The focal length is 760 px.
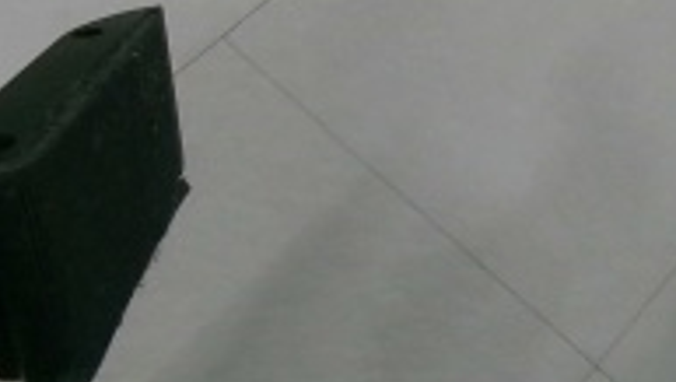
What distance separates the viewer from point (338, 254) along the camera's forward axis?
13.2 cm

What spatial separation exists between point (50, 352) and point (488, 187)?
78mm

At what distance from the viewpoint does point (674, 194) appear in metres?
0.127

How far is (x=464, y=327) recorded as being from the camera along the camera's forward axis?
12.4cm

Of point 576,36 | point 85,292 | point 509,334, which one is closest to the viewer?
point 85,292

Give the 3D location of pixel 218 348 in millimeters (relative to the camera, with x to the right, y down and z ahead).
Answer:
(-19, 25, 128)

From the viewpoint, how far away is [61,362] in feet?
0.271

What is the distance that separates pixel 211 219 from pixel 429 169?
39mm

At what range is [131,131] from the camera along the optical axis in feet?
0.313

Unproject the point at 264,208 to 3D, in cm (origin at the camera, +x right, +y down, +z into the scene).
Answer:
(-1.3, 0.3, 13.7)

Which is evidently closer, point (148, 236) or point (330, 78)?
point (148, 236)

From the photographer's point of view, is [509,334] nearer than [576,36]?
Yes

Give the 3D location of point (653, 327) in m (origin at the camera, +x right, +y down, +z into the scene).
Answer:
(0.050, 0.022, 0.120)

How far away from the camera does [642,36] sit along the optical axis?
0.141 m

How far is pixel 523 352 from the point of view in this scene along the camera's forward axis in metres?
0.121

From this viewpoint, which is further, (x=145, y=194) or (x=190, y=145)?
(x=190, y=145)

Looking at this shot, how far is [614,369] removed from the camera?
4.64 inches

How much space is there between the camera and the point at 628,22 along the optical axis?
0.142m

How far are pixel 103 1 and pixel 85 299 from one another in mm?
95

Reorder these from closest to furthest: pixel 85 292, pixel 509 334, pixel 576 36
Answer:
pixel 85 292 → pixel 509 334 → pixel 576 36

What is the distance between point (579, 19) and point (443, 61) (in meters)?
0.029

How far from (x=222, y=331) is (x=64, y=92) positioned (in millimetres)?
57
